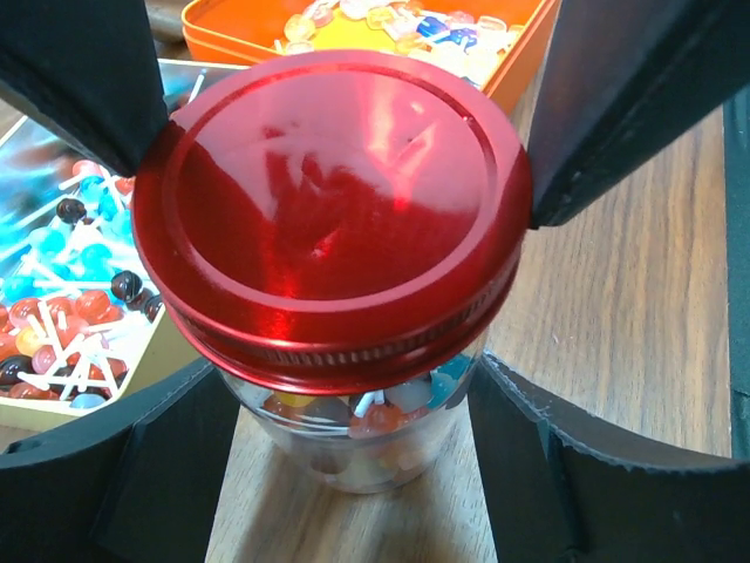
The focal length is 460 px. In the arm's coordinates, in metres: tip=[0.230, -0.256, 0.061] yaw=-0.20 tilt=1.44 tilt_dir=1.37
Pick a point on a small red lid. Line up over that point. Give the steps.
Small red lid: pixel (332, 208)
Spot straight below the gripper: (357, 360)
Offset right in the image ≈ 0.005 m (measured parallel to the ground, though from here the point appears left of the landing spot)
Offset up in the image ≈ -0.012 m (measured parallel to the ground, though from here the point appears above the landing spot)
Image right, in the arm's axes = (cos(yaw), sin(yaw)) = (cos(-0.20), sin(-0.20)) = (0.980, -0.199)
Image up, in the arm's axes = (-sin(yaw), cos(yaw)) = (0.199, 0.980)
Move = offset right · image right + offset up · image up = 0.005 · (0.980, -0.199) + (-0.012) · (0.199, 0.980) = (0.003, -0.013) m
Target = tip + move = (0.230, -0.256) + (0.003, -0.013) = (0.233, -0.269) m
Length of the move = √(0.003² + (-0.013)²) = 0.013 m
Lined up to begin with (within 0.02 m)? 0.013 < 0.02, so yes
